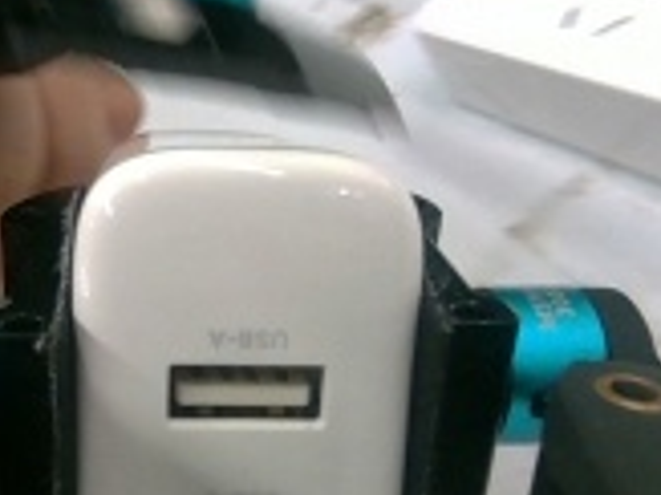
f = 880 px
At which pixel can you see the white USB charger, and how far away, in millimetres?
(x=245, y=428), 90 mm
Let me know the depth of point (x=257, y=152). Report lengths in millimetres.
89 mm
